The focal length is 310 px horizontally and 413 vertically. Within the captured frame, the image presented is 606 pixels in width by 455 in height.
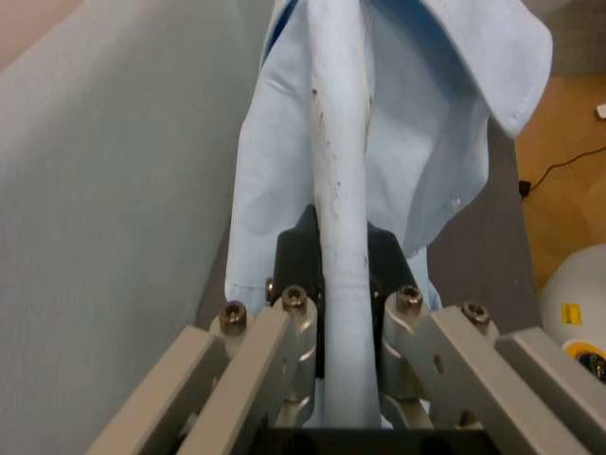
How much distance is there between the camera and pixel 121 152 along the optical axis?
44.2 cm

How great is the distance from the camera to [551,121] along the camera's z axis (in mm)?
1204

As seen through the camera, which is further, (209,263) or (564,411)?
(209,263)

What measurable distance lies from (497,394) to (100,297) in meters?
0.473

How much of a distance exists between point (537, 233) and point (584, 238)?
0.125 metres

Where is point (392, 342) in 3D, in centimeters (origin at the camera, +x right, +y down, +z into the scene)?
(2.9, 2.7, 9.6)

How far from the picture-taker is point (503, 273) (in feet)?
1.805

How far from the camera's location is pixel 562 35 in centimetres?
138.7

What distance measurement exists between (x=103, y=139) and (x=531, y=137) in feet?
4.597

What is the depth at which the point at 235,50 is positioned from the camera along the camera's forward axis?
2.311 feet

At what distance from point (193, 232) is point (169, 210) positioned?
0.071 meters

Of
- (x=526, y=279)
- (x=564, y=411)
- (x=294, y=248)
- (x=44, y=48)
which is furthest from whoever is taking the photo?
(x=526, y=279)

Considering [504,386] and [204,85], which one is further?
[204,85]

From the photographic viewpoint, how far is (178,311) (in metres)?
0.553

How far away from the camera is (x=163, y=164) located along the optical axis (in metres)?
0.516

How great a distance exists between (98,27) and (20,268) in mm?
266

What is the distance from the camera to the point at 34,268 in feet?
1.118

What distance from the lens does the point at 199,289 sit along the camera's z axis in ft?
1.976

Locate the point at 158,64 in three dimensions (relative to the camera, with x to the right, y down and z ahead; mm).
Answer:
(-235, -203, 508)

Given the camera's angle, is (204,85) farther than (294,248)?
Yes

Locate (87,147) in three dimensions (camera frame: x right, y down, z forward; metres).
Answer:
(-0.275, -0.078, 0.395)

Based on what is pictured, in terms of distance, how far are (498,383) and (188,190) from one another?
22.59 inches

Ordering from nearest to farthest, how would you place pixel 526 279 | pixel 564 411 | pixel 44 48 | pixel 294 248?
pixel 564 411 → pixel 294 248 → pixel 44 48 → pixel 526 279
